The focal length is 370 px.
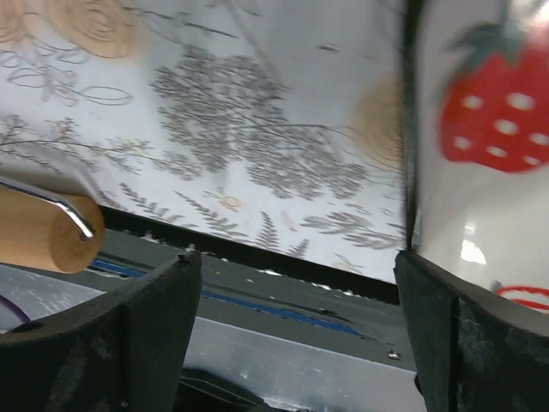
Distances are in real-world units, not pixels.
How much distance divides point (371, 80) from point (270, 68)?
3.0 centimetres

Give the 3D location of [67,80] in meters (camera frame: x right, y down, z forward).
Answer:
(-0.074, -0.045, 0.138)

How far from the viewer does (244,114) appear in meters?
0.131

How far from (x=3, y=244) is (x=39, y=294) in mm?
239

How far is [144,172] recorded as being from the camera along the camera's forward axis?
0.173 metres

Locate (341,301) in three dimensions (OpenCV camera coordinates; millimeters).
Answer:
(44, 62, 239)

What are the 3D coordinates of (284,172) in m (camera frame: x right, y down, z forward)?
(0.004, -0.013, 0.150)

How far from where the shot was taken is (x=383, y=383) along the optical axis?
0.382m

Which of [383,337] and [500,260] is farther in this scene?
[383,337]

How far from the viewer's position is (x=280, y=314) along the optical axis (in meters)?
0.278

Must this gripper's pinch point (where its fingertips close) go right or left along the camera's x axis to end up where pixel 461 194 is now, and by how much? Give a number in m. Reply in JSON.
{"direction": "right", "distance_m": 0.060}

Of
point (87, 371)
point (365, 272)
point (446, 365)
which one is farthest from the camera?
point (365, 272)

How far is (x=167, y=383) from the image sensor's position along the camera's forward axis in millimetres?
113

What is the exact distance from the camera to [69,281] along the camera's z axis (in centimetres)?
33.0

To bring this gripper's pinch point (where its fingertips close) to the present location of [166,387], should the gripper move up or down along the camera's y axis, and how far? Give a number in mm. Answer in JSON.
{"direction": "down", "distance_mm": 34}

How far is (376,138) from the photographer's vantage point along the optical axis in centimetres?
12.5

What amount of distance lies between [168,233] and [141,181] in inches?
1.98

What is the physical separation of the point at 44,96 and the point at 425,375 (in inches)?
6.69

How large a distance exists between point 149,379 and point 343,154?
0.094 metres

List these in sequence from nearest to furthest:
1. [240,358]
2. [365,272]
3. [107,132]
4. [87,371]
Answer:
[87,371]
[107,132]
[365,272]
[240,358]

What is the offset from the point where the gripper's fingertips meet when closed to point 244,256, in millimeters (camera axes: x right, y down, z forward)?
(-27, 10, 75)

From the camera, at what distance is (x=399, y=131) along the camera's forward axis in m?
0.121

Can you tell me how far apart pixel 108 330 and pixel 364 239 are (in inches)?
4.86

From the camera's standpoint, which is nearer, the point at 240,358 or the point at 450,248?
the point at 450,248

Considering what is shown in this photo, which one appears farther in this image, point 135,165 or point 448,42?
point 135,165

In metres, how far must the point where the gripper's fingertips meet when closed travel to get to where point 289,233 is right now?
0.039

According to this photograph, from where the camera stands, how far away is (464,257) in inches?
6.49
